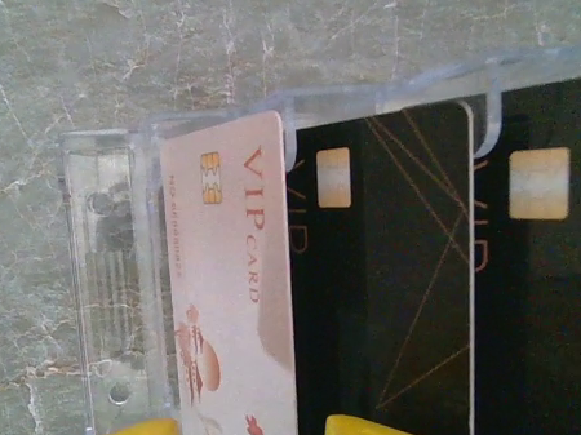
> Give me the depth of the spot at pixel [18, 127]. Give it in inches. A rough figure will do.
6 in
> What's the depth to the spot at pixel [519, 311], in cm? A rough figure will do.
8 cm
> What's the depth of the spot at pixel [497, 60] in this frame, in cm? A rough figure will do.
18 cm
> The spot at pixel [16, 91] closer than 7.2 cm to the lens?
nope
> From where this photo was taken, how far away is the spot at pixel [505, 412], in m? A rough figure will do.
0.08 m
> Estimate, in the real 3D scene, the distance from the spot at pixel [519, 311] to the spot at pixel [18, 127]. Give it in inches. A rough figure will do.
6 in
